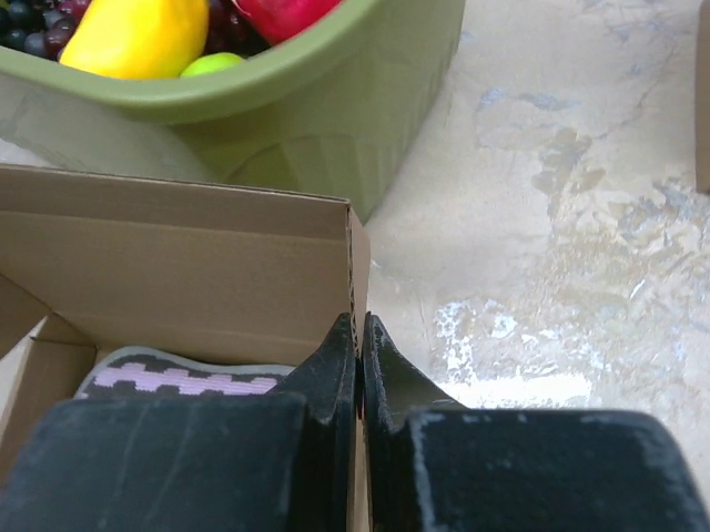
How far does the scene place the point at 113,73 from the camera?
23.1 cm

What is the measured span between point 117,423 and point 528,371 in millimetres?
248

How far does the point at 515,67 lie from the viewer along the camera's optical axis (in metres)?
0.336

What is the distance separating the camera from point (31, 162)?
35.8 cm

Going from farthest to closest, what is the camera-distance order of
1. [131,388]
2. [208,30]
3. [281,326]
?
[208,30] > [131,388] > [281,326]

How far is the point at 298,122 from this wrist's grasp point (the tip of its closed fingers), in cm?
7.9

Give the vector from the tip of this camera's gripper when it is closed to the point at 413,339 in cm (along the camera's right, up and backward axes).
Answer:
(3.1, -2.3, -11.4)

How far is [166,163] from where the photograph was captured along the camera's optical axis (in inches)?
7.38

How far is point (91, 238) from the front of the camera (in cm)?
16.6

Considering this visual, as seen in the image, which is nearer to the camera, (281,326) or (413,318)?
(281,326)

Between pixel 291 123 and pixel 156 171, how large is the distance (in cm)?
7.9

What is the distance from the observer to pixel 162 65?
24.5cm

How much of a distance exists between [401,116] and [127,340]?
0.196 meters

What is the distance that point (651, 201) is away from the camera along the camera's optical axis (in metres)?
0.280

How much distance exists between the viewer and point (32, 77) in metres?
0.145

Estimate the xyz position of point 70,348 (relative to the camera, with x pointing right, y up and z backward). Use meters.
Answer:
(-0.164, -0.042, -0.241)

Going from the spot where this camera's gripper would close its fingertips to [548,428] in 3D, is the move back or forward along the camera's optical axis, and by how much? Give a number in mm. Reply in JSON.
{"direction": "back", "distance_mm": 117}

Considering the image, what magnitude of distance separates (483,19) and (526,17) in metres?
0.035

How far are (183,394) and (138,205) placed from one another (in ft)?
0.407

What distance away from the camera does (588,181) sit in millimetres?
291

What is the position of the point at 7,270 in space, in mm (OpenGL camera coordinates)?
(-160, 1, -194)

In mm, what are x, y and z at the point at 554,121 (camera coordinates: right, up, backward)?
(137, 109, -313)

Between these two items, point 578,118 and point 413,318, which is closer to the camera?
point 413,318

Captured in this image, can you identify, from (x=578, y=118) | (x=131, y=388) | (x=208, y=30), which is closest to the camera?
(x=131, y=388)

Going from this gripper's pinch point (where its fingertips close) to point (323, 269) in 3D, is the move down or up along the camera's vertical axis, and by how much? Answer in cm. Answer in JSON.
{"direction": "up", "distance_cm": 1.9}

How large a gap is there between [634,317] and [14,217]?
1.004ft

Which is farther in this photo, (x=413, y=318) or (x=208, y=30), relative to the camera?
(x=208, y=30)
